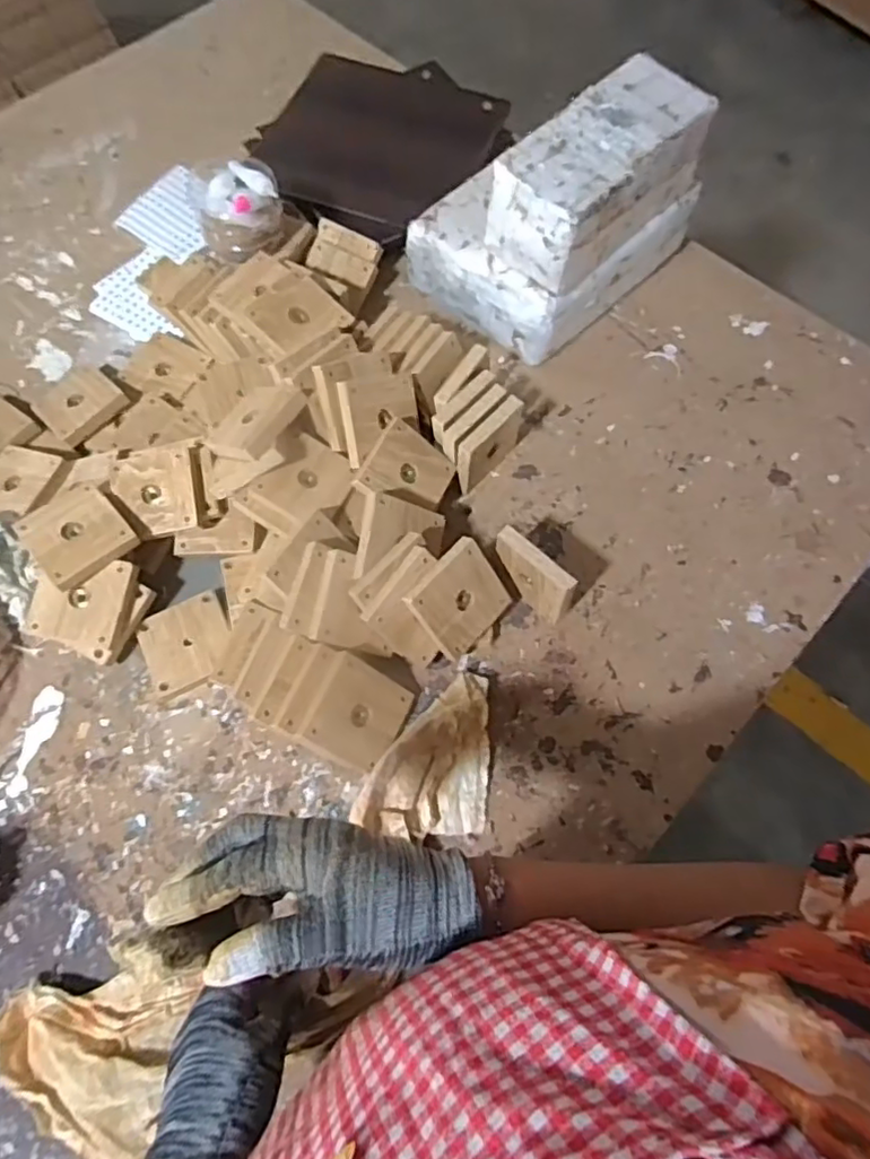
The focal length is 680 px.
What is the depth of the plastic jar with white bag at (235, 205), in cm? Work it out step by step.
Endpoints: (235, 160), (235, 264)
Physical size ≈ 11.6 cm
Apparent size = 264 − 160 = 104 px
Depth = focal length × physical size ÷ apparent size = 680 × 11.6 ÷ 104 = 75.8 cm
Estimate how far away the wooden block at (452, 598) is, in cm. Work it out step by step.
Endpoints: (427, 631), (492, 566)
Physical size ≈ 8.4 cm
Apparent size = √((492 − 427)² + (631 − 566)²) = 92 px
Depth = focal length × physical size ÷ apparent size = 680 × 8.4 ÷ 92 = 62.1 cm
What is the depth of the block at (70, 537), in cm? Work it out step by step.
Endpoints: (34, 564), (116, 507)
Physical size ≈ 9.4 cm
Apparent size = √((116 − 34)² + (564 − 507)²) = 100 px
Depth = focal length × physical size ÷ apparent size = 680 × 9.4 ÷ 100 = 63.9 cm
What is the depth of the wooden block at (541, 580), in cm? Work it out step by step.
Endpoints: (494, 545), (570, 608)
Physical size ≈ 9.3 cm
Apparent size = √((570 − 494)² + (608 − 545)²) = 99 px
Depth = focal length × physical size ÷ apparent size = 680 × 9.3 ÷ 99 = 63.9 cm
